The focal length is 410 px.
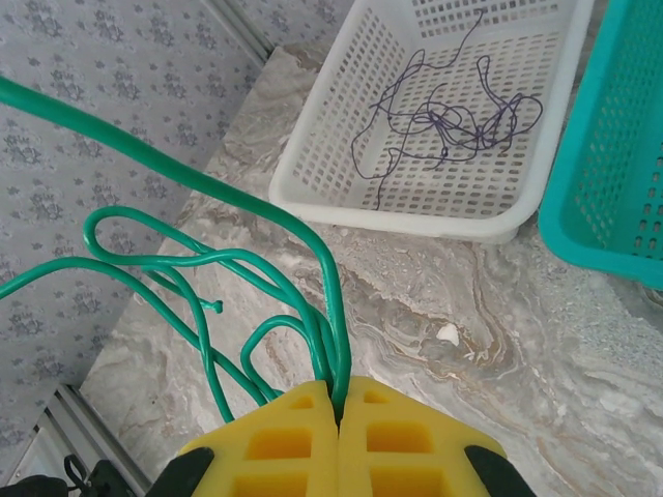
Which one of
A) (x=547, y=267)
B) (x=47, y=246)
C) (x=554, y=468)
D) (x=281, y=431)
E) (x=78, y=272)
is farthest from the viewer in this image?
(x=78, y=272)

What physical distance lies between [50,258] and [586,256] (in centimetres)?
71.0

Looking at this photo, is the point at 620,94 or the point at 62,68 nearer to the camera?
the point at 620,94

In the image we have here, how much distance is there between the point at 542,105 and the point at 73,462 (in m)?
0.74

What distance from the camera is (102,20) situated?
0.62m

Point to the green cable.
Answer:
(207,187)

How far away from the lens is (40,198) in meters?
0.60

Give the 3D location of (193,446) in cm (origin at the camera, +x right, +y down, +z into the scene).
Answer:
(-2.2, 3.2, 6.4)

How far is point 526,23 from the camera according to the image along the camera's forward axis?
459 mm

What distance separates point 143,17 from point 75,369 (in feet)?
1.98

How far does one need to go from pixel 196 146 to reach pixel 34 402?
1.689 feet

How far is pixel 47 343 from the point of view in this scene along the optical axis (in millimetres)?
649

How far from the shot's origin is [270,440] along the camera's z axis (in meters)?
0.07

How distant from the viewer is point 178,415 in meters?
0.50

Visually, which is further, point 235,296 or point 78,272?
point 78,272

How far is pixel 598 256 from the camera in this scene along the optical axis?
235 millimetres

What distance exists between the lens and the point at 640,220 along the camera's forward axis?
1.054 ft

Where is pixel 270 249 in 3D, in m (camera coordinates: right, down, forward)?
(-0.083, 0.000, 0.542)
